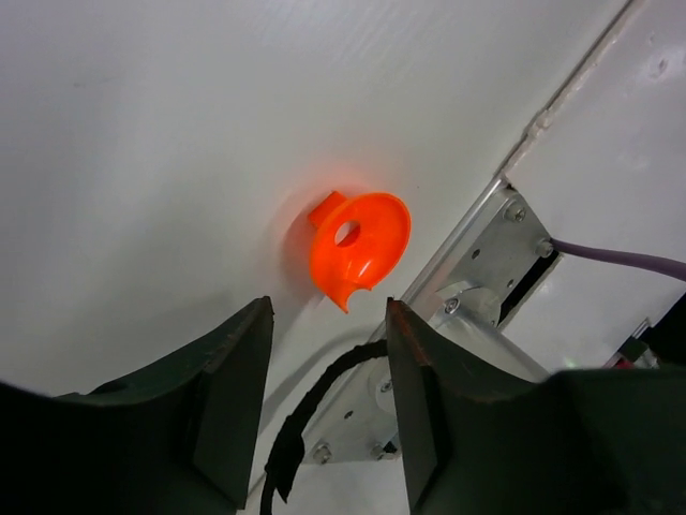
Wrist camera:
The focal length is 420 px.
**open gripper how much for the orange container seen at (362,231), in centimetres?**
4.4

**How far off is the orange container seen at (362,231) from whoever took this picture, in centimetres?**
17.6

